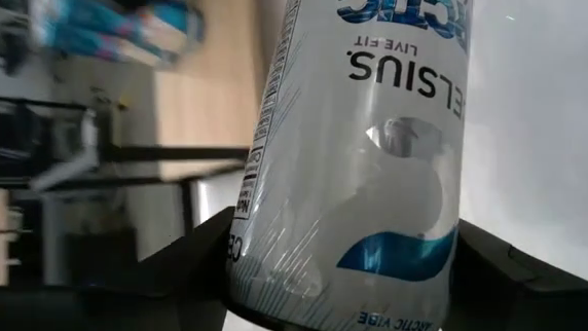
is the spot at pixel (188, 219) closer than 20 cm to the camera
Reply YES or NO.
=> NO
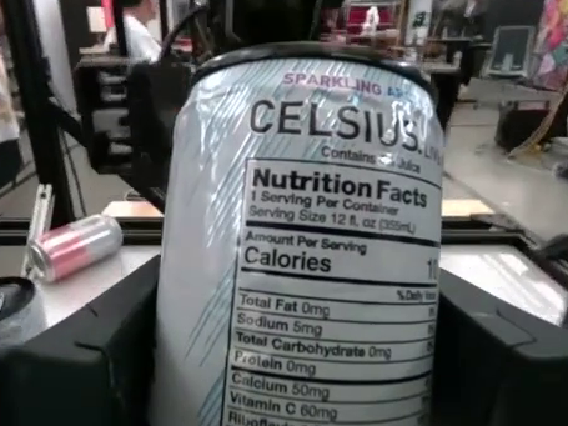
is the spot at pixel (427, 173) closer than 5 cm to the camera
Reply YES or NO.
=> NO
